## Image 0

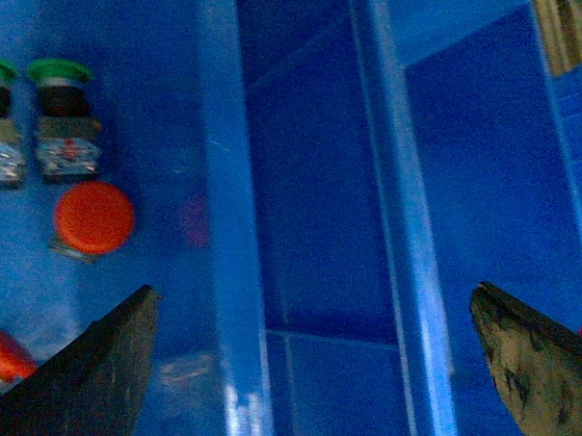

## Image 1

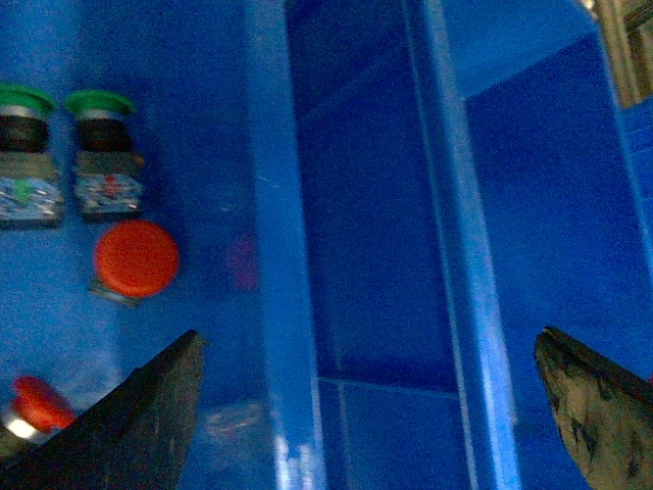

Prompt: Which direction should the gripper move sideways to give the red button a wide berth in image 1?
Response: right

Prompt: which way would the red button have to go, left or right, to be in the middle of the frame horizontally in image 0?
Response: right

